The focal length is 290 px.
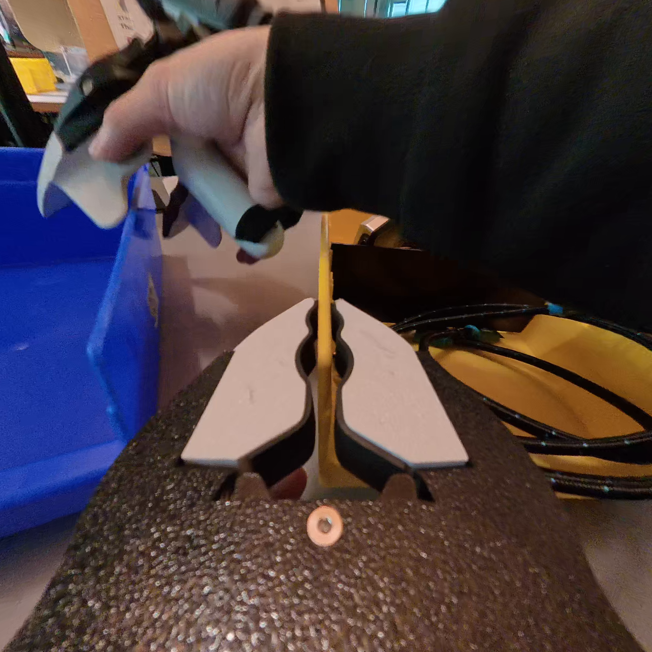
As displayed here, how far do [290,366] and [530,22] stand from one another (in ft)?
0.410

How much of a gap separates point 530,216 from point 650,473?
0.140 m

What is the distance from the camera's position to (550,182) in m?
0.093

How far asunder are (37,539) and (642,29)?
286mm

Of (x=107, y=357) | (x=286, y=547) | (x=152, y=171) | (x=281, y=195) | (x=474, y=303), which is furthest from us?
(x=152, y=171)

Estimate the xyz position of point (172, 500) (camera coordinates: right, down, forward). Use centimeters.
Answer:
(-3.0, 3.4, 5.6)

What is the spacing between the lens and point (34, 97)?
3.720 feet

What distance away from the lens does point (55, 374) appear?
203mm

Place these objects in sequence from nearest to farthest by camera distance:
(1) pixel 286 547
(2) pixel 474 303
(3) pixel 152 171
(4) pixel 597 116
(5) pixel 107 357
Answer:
(1) pixel 286 547 < (4) pixel 597 116 < (5) pixel 107 357 < (2) pixel 474 303 < (3) pixel 152 171

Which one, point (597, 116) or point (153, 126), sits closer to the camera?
point (597, 116)

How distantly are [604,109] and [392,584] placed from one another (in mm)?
125

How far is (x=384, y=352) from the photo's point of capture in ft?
0.306

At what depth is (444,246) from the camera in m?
0.128

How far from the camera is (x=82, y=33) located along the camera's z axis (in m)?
0.293

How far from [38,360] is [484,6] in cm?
31.1

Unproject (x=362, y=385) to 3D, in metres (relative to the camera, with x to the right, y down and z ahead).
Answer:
(0.010, 0.017, 0.082)

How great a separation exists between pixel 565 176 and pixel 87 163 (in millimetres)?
235

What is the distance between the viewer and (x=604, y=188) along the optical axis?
0.086m

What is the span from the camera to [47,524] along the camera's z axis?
142 millimetres

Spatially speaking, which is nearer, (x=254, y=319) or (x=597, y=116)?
(x=597, y=116)

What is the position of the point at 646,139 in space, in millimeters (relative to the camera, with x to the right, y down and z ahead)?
(85, -49, 76)

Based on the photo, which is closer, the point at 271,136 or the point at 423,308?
the point at 271,136

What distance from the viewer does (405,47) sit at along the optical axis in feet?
0.349
